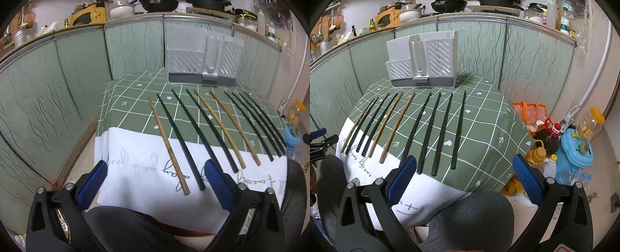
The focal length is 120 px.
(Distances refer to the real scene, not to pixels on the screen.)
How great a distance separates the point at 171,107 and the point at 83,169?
2.270 feet

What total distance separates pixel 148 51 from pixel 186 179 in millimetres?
821

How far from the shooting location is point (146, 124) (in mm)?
218

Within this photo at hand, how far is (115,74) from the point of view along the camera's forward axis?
0.88 meters

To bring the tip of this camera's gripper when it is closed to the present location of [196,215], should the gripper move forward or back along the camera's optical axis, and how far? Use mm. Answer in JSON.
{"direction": "back", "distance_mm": 20}

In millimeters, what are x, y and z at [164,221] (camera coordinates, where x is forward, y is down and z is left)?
(112, 111, -12)

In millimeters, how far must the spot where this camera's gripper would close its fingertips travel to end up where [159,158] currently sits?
38

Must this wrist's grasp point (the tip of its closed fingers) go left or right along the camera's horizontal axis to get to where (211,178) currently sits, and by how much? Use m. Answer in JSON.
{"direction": "right", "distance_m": 0.051}

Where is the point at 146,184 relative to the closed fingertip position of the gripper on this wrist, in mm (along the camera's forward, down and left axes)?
(12, 37, 11)

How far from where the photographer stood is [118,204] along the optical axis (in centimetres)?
13.9

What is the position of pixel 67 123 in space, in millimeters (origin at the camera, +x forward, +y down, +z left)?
(554, -31, 509)

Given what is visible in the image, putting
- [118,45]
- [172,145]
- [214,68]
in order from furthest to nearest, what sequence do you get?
[118,45] → [214,68] → [172,145]

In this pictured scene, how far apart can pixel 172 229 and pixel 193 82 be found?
35.8cm

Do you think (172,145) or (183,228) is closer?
(183,228)

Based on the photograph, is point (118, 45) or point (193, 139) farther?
point (118, 45)

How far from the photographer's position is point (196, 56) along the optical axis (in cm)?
26.6

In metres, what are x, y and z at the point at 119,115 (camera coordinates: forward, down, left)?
(0.241, -0.029, 0.075)

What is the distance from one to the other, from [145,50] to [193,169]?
2.689 ft

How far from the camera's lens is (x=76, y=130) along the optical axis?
639 millimetres

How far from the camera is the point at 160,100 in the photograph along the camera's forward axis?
274 millimetres

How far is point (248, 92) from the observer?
32.9 cm

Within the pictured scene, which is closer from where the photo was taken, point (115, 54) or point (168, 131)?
point (168, 131)

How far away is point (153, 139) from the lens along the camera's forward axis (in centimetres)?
19.4

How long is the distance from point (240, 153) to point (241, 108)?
0.15m

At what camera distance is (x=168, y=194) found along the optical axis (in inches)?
5.21

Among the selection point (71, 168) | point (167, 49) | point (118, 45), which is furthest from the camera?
point (118, 45)

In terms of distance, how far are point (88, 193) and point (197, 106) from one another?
0.843 ft
